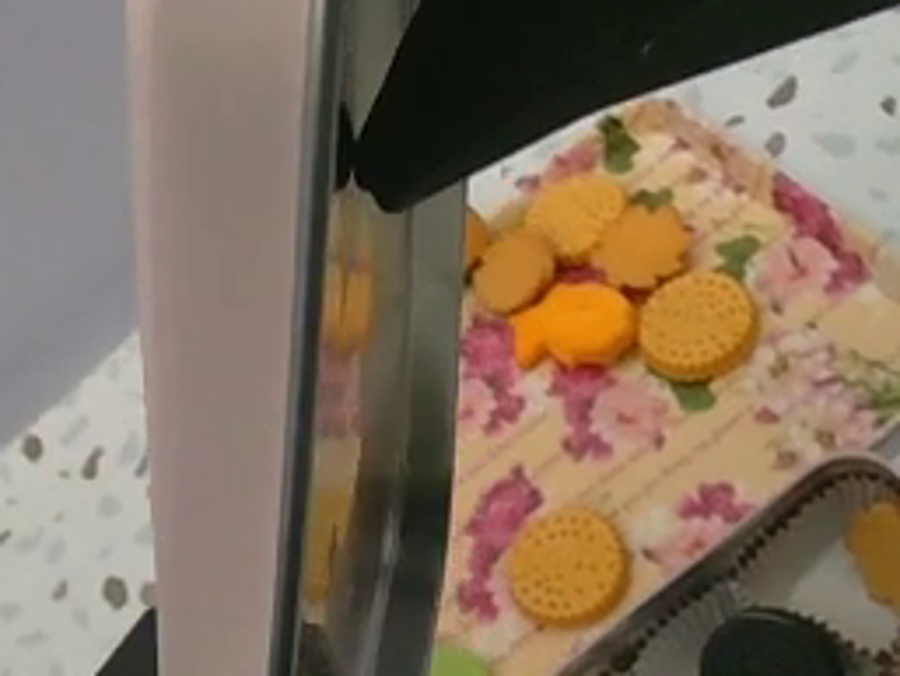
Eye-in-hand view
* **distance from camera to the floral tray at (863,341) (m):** 0.523
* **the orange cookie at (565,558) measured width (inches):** 1.9
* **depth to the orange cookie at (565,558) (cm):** 52.4
